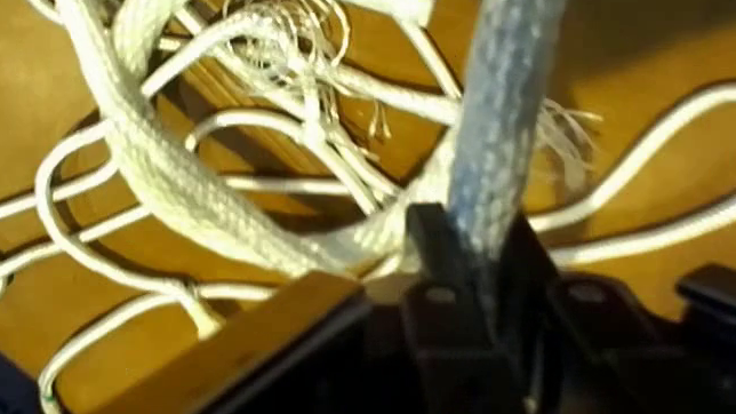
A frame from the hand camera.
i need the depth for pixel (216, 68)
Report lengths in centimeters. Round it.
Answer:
34 cm
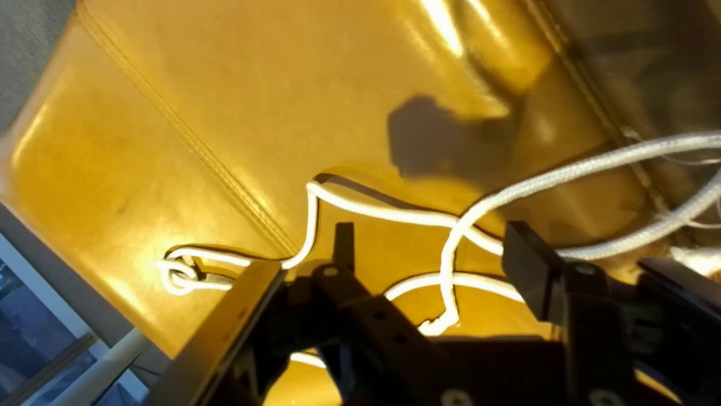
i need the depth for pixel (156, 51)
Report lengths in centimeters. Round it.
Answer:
27 cm
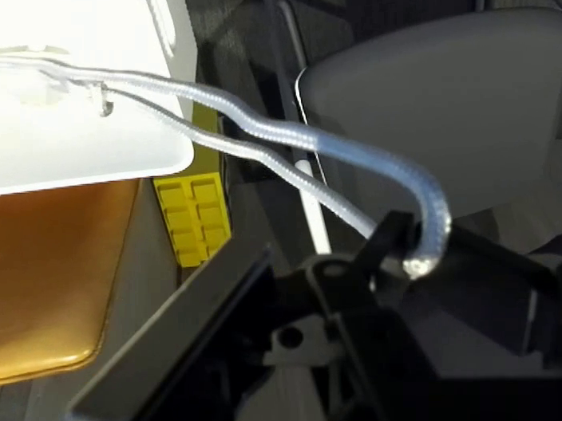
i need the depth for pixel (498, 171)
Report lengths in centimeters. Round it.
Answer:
115 cm
